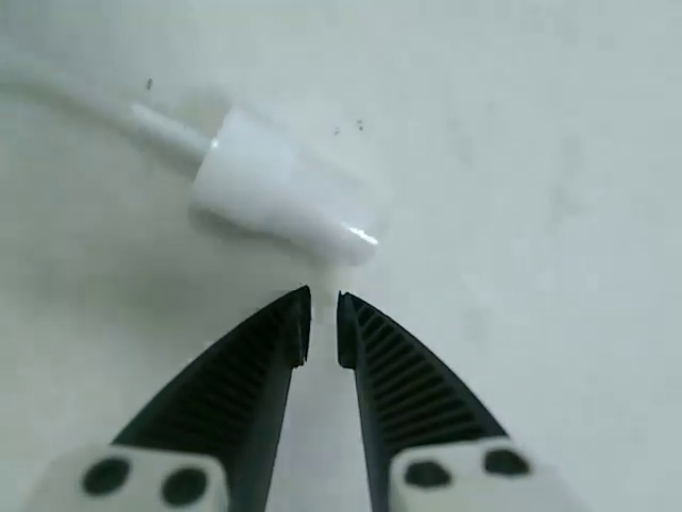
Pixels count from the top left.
Depth reading at point column 375, row 218, in cm? Tell me briefly.
Answer: 14.8 cm.
Depth reading at point column 81, row 377, in cm? Tell me briefly.
Answer: 16.1 cm.
Depth reading at point column 411, row 477, in cm? Tell me briefly.
Answer: 7.6 cm.
Depth reading at point column 492, row 288, in cm? Tell me briefly.
Answer: 15.7 cm.
Depth reading at point column 122, row 141, in cm? Tell me briefly.
Answer: 14.1 cm.
Depth reading at point column 277, row 165, in cm? Tell me briefly.
Answer: 13.8 cm.
Tell me how far into the scene point column 57, row 84 sits, measured from the camera. Answer in cm. Tell me briefly.
Answer: Roughly 13.5 cm from the viewpoint.
In three-dimensional space, how far apart are point column 277, row 165 and point column 57, row 84, in cm? Tell me briefly.
Answer: Around 6.5 cm.
